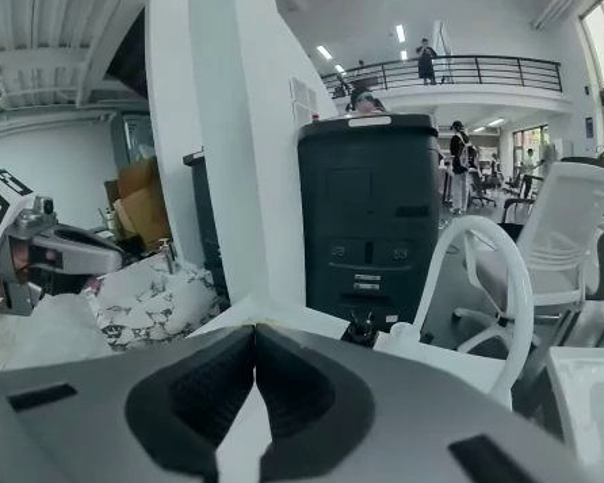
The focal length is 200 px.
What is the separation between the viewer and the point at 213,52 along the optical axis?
0.404 m

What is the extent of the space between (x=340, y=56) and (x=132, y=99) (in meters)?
4.944

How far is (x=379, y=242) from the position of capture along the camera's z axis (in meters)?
0.764

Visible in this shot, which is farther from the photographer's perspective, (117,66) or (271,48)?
(117,66)

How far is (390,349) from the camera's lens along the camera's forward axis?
0.364m

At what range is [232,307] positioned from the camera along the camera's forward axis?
573mm

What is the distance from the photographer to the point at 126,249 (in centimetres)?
110.1

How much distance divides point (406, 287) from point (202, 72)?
1043mm

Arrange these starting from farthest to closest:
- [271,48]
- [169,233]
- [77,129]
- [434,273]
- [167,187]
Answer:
1. [77,129]
2. [169,233]
3. [167,187]
4. [271,48]
5. [434,273]

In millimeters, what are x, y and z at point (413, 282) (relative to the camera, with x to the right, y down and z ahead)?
(444, 161, 790)

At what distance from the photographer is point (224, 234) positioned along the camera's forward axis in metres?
0.641

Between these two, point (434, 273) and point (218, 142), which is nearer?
point (434, 273)

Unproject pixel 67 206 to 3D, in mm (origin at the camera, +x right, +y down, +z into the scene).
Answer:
(-3696, -516, 1899)

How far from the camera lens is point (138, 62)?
4.294 ft

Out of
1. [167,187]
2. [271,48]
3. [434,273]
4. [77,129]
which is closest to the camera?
[434,273]

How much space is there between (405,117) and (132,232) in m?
1.769

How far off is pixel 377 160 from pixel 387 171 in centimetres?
5.2

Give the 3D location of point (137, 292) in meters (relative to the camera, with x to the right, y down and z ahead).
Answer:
(-0.835, 0.288, 0.831)

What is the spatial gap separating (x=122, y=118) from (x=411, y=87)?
5973 millimetres

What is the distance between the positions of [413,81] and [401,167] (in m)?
5.761

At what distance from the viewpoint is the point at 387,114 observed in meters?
0.558

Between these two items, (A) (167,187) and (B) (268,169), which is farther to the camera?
(A) (167,187)

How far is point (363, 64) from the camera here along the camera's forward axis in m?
4.366
